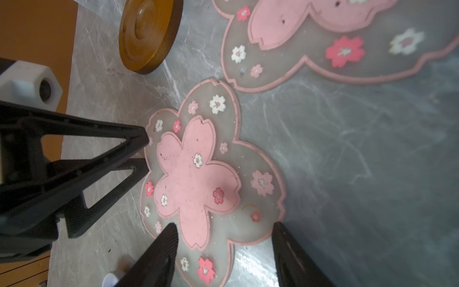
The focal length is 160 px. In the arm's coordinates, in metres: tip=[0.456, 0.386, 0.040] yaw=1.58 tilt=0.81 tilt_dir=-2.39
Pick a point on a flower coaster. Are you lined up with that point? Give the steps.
Flower coaster: pixel (214, 187)
Where the gripper would land if lowered straight down: (239, 219)
Gap right in the picture ≈ -0.021 m
Gap up in the picture ≈ 0.018 m
Picture right, in the arm's axes = (cos(yaw), sin(yaw)) = (cos(1.58), sin(1.58)) = (-0.009, 1.000)
Picture up, in the arm's axes = (-sin(yaw), cos(yaw)) = (-1.000, -0.009)
Move = gap right × picture right + gap up × picture up = -0.021 × (-0.009, 1.000) + 0.018 × (-1.000, -0.009) = (-0.018, -0.021) m
New position = tip + move = (0.456, 0.386) + (-0.018, -0.021) = (0.438, 0.365) m
Distance to move = √((-0.018)² + (-0.021)²) = 0.028 m
Lined up (within 0.02 m)? 0.028 ≥ 0.02, so no
